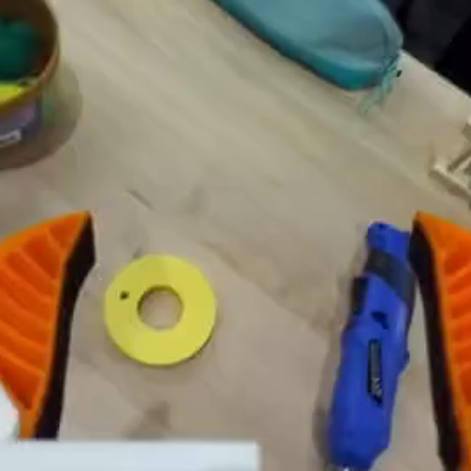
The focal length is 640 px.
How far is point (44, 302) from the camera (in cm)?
15.1
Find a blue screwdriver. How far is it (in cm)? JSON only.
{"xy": [373, 337], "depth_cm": 50.5}
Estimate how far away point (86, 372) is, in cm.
49.4
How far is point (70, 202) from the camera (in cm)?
55.0
